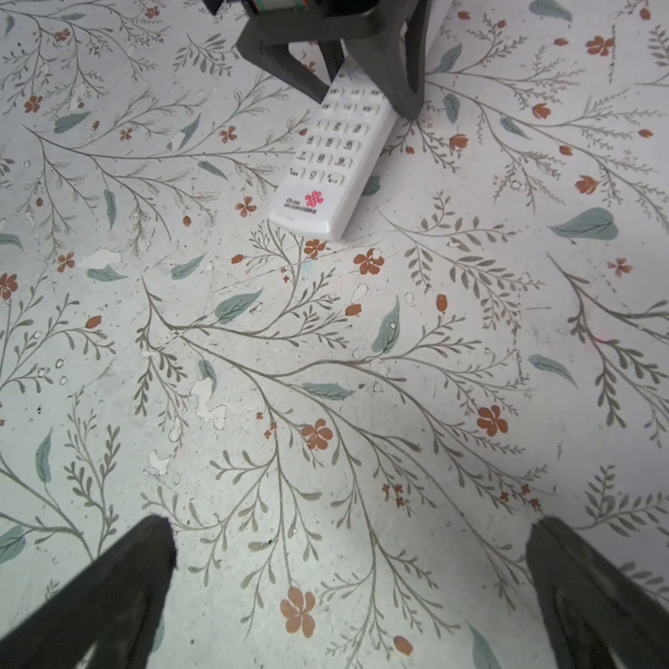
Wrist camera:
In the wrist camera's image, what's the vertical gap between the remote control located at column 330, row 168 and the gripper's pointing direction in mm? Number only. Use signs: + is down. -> -66
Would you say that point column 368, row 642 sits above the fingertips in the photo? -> no
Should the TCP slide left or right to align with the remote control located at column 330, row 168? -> left
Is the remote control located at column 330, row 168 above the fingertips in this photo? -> yes
